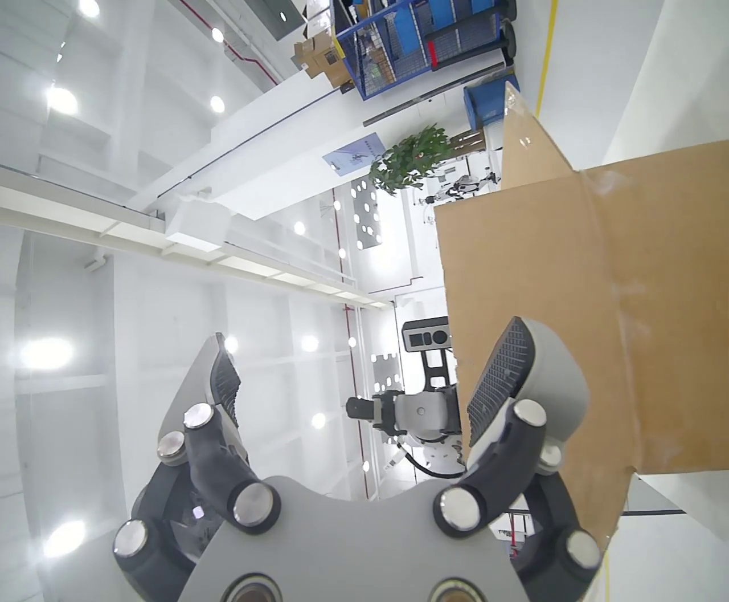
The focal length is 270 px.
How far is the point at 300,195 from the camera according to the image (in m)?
3.96

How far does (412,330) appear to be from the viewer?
0.36 metres

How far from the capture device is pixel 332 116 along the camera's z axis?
2985 mm

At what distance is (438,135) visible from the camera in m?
2.73

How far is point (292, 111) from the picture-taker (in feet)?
10.60

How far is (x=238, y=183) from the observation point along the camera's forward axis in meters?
3.68

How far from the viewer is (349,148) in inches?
123.18

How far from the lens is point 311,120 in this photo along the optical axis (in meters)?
3.11

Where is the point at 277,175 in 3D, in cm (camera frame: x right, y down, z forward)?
(-103.6, -172.5, 353.5)

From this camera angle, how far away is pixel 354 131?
2.90 m
